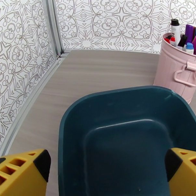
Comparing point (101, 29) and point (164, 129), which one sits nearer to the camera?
point (164, 129)

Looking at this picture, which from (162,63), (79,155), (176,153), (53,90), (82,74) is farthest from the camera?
(82,74)

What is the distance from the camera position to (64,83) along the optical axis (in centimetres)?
31.0

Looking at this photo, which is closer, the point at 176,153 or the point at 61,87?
the point at 176,153

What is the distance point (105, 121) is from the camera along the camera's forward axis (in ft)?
0.693

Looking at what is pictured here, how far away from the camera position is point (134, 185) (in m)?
0.146

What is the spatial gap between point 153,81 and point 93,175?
0.768ft

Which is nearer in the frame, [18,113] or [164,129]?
[164,129]

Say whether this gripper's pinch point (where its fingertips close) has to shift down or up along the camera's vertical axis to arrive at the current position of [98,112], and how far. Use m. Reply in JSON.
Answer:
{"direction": "up", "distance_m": 0.026}

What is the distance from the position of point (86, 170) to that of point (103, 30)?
1.287 feet

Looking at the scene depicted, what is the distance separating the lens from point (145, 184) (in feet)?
0.472

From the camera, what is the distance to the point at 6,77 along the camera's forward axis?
0.874 ft

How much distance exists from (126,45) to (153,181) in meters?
0.396

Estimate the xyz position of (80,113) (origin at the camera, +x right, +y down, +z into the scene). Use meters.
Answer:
(-0.022, 0.021, 0.178)

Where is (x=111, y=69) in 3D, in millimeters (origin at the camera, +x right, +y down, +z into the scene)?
(34, -71, 335)

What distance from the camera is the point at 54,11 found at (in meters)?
0.354

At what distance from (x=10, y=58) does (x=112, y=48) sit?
0.326 meters

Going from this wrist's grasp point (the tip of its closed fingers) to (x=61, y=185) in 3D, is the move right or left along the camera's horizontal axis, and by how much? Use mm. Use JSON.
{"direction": "left", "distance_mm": 41}

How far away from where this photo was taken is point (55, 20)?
38.0cm

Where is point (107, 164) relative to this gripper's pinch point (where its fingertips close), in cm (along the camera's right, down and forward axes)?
(0.7, 4.7, 8.1)

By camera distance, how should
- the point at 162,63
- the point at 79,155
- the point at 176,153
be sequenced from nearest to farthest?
the point at 176,153 → the point at 79,155 → the point at 162,63

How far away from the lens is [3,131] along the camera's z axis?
260mm

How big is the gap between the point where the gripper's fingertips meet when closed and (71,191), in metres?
0.066

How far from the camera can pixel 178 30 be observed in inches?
6.99

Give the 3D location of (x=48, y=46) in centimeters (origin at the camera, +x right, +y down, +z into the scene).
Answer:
(-16.7, -17.1, 41.0)

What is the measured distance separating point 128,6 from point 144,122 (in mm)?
322

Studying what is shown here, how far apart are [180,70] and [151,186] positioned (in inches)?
6.84
